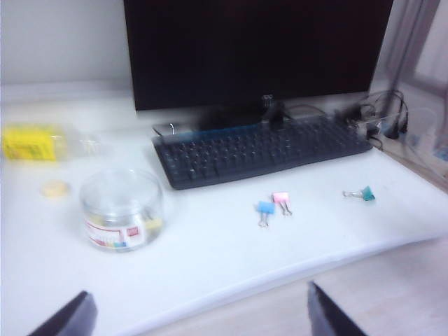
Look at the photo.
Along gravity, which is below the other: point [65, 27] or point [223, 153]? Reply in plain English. It's point [223, 153].
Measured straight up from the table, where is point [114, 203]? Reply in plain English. It's 3.9 centimetres up.
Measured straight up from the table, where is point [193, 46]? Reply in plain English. It's 19.1 centimetres up.
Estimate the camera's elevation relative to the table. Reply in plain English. The camera is at 31.6 centimetres.
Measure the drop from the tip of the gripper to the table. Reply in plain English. The drop is 23.3 centimetres.
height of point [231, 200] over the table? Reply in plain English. Its height is 0.0 centimetres.
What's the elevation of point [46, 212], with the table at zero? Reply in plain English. Its height is 0.0 centimetres.
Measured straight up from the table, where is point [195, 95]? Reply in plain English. Its height is 10.2 centimetres.
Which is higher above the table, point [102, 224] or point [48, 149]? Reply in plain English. Point [102, 224] is higher.
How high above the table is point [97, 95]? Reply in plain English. Its height is 7.9 centimetres.
